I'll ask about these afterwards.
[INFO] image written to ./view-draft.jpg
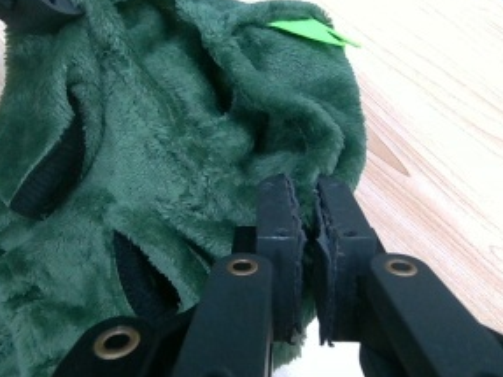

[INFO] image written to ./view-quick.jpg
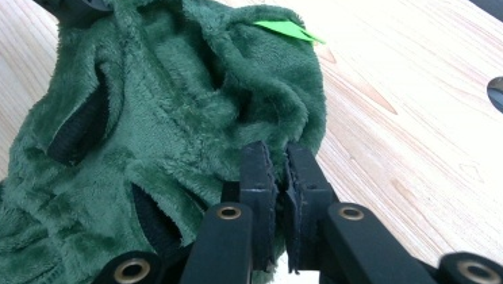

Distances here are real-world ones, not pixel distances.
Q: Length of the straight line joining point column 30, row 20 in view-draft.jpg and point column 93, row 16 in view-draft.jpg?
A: 20mm
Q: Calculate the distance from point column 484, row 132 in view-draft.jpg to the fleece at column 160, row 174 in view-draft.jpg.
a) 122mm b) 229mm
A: b) 229mm
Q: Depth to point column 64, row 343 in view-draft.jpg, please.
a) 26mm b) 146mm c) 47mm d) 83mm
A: b) 146mm
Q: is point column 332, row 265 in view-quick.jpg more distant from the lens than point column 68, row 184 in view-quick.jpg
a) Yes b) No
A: b) No
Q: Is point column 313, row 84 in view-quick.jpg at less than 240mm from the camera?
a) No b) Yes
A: b) Yes
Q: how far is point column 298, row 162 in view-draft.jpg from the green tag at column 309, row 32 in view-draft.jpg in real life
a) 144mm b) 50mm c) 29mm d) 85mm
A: b) 50mm
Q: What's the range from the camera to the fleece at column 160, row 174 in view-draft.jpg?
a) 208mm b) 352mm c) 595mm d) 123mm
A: d) 123mm
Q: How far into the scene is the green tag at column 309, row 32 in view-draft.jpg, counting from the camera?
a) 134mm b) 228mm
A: a) 134mm
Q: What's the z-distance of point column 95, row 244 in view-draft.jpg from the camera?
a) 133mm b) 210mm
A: a) 133mm
